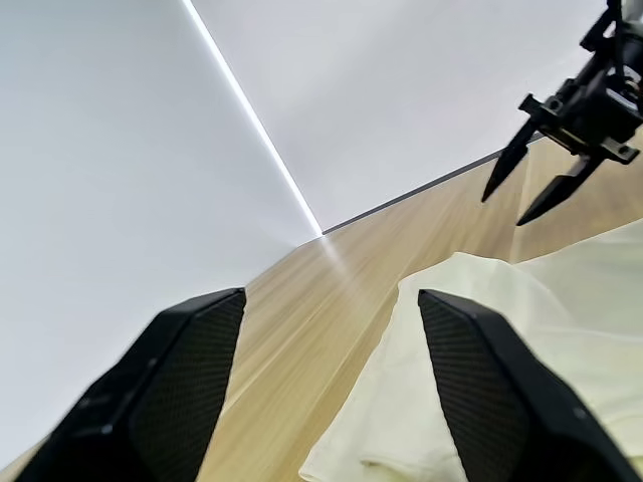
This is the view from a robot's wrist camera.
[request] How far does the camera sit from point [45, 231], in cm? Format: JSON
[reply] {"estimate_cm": 51.5}
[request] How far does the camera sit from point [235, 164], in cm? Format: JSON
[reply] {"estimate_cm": 81.9}
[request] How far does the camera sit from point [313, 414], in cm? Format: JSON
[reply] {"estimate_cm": 24.0}
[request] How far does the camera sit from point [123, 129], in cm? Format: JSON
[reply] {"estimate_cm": 64.2}
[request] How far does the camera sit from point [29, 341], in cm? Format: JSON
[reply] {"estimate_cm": 47.5}
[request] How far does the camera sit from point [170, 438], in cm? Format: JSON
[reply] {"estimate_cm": 6.0}
